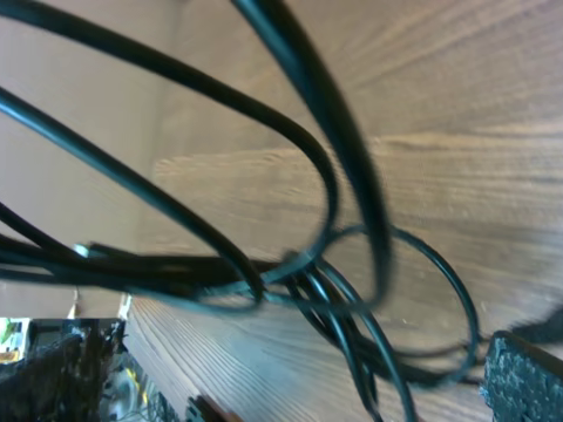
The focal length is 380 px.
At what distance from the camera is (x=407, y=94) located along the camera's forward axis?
34.4cm

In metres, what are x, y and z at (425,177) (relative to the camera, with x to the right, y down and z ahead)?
(0.123, -0.029, 0.317)

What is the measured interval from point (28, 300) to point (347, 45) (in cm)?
77.8

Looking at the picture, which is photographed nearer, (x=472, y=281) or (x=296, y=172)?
(x=472, y=281)

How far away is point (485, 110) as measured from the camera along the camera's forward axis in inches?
11.15

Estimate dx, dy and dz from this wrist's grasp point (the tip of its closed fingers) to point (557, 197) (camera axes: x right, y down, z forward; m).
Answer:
(0.175, -0.043, 0.141)

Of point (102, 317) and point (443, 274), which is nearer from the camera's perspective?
point (443, 274)

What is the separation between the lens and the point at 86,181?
2.747ft

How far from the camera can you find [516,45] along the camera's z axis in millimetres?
271

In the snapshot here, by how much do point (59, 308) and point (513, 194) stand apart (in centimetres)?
87.0

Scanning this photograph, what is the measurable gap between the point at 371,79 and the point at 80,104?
68.2 centimetres

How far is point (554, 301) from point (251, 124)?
44.0 centimetres

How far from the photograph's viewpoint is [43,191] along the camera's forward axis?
794mm

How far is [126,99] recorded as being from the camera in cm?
87.4

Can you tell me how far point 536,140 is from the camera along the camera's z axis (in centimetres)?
25.0

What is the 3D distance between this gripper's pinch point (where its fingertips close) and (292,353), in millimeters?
346

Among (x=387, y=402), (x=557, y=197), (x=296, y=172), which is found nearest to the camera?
(x=557, y=197)

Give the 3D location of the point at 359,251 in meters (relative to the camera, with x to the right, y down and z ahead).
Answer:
(0.076, 0.039, 0.363)

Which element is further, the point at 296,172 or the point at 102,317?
the point at 102,317

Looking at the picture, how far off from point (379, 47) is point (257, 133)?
221mm

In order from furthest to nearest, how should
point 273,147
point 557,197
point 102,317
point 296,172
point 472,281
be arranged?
point 102,317 → point 273,147 → point 296,172 → point 472,281 → point 557,197

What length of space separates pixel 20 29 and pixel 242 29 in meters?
0.452

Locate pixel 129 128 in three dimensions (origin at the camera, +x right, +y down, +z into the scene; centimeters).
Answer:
(-34.4, -18.9, 88.4)

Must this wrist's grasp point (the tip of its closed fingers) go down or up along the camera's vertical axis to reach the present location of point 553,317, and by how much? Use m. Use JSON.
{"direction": "down", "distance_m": 0.033}

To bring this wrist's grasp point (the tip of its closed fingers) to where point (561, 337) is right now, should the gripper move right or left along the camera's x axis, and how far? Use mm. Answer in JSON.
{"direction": "right", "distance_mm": 168}

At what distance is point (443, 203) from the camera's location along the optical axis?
0.984 ft

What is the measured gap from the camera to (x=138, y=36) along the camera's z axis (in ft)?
2.874
